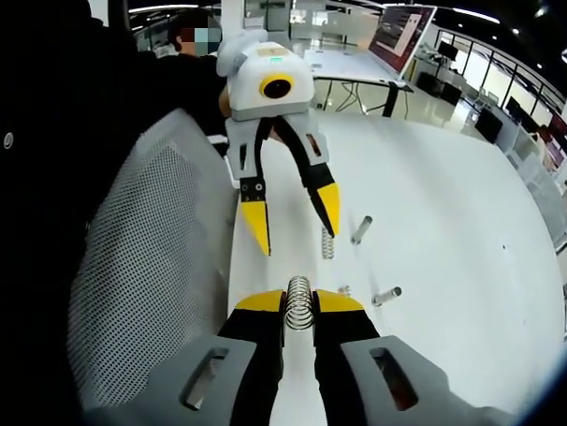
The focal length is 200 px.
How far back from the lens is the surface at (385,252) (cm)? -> 26.7cm.
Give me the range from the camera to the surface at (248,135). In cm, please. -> 17.0cm.
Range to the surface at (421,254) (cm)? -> 26.0cm.
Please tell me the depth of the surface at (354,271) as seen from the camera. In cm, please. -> 25.4cm.
